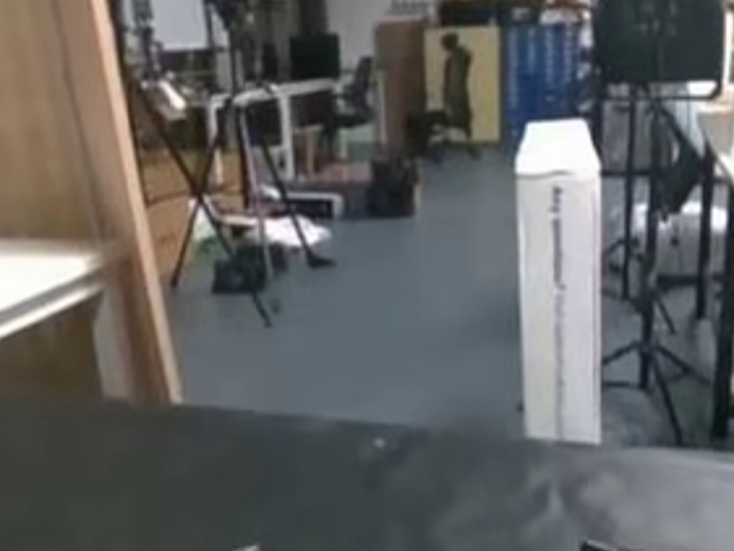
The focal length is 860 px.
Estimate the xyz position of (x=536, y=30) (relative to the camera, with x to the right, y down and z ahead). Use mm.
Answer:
(1315, -1875, 6815)

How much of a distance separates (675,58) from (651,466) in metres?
1.676

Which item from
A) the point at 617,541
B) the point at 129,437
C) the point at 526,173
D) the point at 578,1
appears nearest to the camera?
the point at 617,541

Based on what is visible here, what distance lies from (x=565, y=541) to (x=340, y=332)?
2.853 meters

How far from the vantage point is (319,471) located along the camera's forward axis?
587mm

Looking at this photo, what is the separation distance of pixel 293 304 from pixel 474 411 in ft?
4.592

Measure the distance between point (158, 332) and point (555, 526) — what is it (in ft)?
3.002

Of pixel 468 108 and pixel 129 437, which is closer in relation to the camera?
pixel 129 437

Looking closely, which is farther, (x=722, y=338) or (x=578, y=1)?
(x=578, y=1)

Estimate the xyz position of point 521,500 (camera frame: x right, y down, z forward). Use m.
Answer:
(0.098, 0.143, 0.533)

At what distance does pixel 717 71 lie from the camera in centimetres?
195.8

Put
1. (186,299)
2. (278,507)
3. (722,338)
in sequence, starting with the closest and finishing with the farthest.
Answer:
1. (278,507)
2. (722,338)
3. (186,299)

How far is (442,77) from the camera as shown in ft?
22.855

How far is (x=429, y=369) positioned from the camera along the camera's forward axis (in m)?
2.899

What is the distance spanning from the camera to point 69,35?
5.162ft

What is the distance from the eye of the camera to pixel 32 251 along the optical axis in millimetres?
1396

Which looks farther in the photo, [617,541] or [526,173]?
[526,173]

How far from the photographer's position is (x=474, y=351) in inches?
119.32

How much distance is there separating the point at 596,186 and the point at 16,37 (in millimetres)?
1088

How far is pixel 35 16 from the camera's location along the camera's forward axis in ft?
5.248

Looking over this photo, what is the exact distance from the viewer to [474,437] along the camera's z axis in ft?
2.043

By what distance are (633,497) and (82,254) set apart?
1.047 metres

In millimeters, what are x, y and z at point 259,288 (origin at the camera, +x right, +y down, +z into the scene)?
(-480, 66, 3901)
